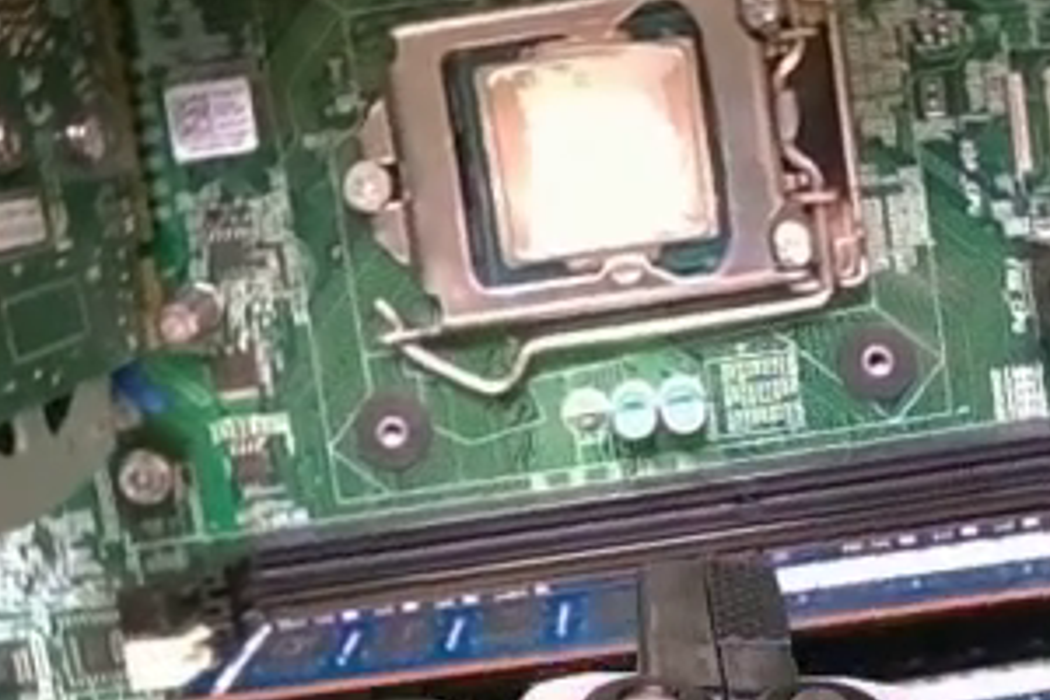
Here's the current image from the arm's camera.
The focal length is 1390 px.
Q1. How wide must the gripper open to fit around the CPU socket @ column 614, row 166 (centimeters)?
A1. 5 cm

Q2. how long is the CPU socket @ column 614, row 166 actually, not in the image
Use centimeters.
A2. 7 cm

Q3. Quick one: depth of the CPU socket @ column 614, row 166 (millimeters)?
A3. 205 mm

